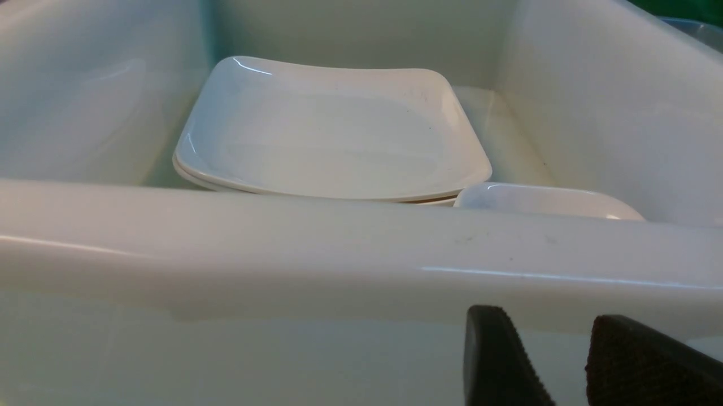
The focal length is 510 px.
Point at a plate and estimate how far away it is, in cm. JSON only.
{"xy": [300, 130], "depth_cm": 42.2}
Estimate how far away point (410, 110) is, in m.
0.46
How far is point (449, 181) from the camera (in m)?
0.38
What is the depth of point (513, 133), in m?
0.50
